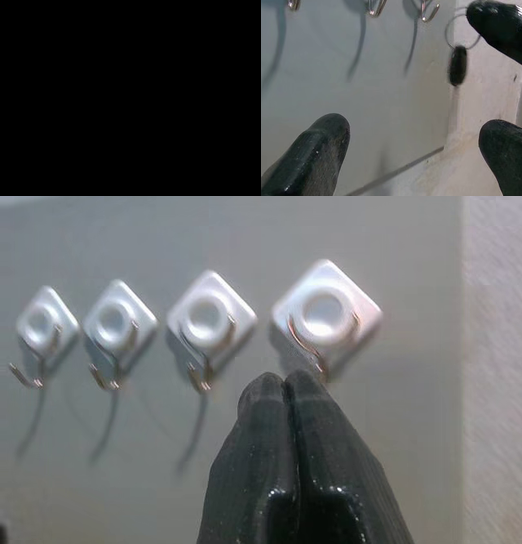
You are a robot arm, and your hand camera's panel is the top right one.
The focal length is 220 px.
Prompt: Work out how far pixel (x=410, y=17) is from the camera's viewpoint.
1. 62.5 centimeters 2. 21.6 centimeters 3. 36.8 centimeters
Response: 2

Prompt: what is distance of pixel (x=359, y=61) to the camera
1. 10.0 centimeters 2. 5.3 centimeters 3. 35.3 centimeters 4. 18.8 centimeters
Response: 4

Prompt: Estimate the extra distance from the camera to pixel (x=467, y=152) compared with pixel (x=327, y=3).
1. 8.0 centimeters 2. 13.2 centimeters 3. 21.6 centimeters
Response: 3

